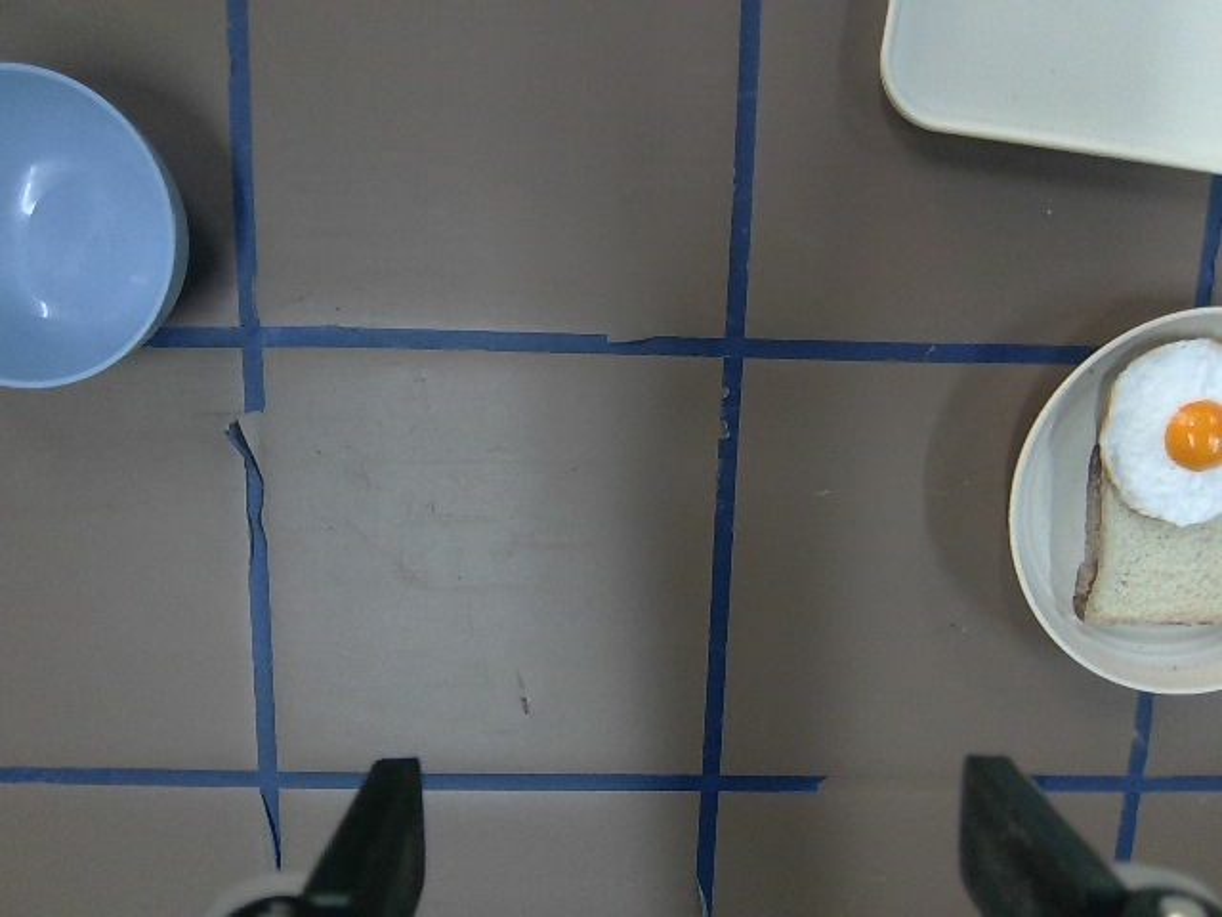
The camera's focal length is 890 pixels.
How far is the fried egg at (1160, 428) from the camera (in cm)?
44.5
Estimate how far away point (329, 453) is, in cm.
45.0
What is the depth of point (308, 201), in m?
0.428
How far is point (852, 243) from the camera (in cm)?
44.0
